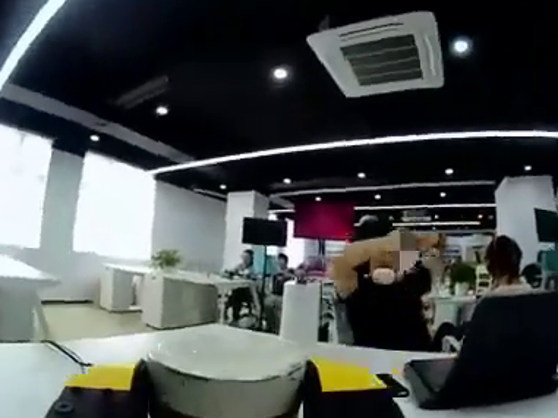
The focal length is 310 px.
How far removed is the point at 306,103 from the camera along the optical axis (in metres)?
3.597

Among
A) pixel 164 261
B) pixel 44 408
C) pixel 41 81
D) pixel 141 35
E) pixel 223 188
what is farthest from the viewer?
pixel 223 188

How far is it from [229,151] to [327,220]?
256.2 cm

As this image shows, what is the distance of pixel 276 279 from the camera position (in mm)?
4134

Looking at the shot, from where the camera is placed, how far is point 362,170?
565.8cm

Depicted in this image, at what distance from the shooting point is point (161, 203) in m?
5.823

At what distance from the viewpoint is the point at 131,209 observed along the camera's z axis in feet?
17.188

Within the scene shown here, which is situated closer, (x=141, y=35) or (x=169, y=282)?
(x=141, y=35)

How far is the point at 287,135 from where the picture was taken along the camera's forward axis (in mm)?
4481

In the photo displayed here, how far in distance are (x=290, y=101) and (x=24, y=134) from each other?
3.958 meters

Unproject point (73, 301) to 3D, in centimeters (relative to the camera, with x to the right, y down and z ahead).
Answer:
(-313.3, 144.3, 386.2)

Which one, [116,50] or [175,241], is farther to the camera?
[175,241]

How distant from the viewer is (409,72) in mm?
2357

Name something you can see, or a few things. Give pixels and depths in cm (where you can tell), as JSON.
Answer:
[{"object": "laptop", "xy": [498, 351]}, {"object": "lid", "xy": [224, 387], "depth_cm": 8.1}]

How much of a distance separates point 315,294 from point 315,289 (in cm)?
1.1

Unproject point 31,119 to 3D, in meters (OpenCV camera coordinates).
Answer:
(-3.664, -1.447, 3.429)

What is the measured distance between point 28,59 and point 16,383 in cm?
366.5

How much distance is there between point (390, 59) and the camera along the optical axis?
2230 millimetres
